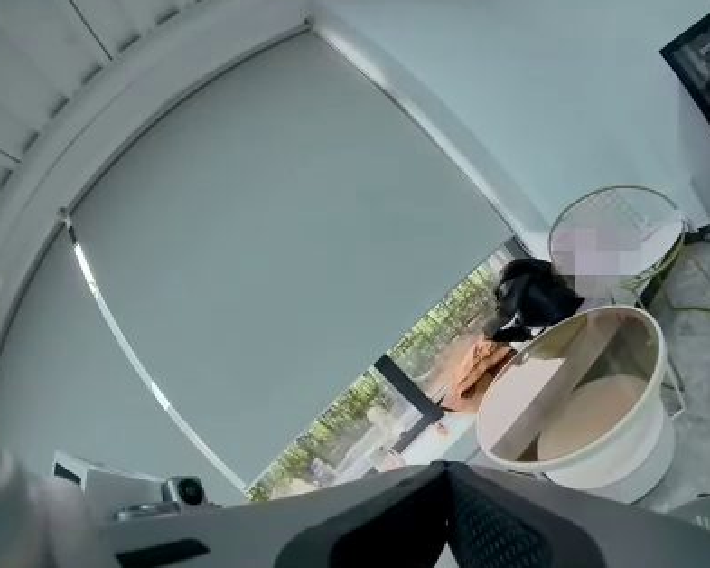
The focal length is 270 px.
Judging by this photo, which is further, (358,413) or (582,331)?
(358,413)

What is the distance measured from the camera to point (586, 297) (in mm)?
789

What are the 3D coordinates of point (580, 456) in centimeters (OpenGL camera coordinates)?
(41.0, -32.6, -32.7)

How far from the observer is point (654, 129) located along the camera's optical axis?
86.8 centimetres

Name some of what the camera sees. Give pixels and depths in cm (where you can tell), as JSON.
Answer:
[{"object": "big white round basket", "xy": [586, 407]}, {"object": "wire side table", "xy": [625, 236]}, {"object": "orange garment", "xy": [470, 362], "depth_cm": 102.1}]

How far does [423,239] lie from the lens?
1209mm

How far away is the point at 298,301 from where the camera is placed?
3.879 ft

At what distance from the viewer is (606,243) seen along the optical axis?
736 millimetres

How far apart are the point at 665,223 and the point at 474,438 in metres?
1.121

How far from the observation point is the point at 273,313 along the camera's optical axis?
3.866 feet

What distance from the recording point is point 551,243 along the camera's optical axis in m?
0.932

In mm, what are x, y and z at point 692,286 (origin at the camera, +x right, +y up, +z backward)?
(1609, 78, -681)

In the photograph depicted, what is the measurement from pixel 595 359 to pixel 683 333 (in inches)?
20.16

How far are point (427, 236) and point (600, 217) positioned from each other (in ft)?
2.509

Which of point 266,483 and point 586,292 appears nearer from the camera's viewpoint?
point 586,292

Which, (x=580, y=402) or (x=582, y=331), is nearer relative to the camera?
(x=580, y=402)

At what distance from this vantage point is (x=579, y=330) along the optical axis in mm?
742

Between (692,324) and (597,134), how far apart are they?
3.892 feet
